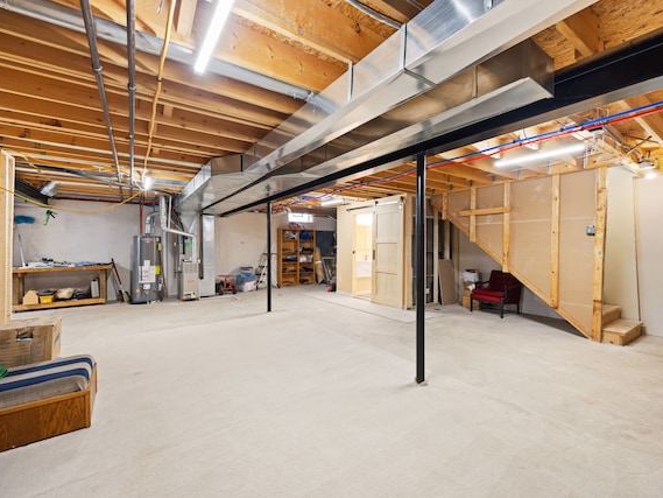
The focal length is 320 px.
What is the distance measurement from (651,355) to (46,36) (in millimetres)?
5771

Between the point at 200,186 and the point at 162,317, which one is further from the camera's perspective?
the point at 162,317

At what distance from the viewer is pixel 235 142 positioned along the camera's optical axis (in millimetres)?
3550

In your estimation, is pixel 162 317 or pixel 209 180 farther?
pixel 162 317

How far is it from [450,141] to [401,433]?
81.9 inches

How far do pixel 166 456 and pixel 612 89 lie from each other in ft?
10.2

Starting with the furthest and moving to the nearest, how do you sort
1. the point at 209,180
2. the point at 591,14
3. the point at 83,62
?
the point at 209,180, the point at 83,62, the point at 591,14

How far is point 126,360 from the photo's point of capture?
11.1 ft

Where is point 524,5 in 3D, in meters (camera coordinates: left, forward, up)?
(-0.66, 1.05, 0.82)

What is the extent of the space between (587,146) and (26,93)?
16.7 ft

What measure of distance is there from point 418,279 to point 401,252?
3227 mm

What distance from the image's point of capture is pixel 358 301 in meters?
6.79

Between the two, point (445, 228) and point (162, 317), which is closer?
point (162, 317)

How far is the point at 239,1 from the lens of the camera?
146 centimetres

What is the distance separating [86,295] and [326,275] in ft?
19.3

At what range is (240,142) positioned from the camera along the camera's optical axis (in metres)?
3.56

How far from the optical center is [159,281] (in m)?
6.93

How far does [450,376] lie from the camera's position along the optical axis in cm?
289

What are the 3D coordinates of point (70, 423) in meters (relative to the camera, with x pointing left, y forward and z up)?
(1.70, 2.13, -1.14)

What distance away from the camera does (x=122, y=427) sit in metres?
2.17

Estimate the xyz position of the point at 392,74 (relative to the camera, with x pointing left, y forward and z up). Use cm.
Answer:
(-30, 155, 86)

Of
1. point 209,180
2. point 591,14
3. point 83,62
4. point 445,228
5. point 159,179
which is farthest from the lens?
point 445,228

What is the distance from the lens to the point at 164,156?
13.4 feet
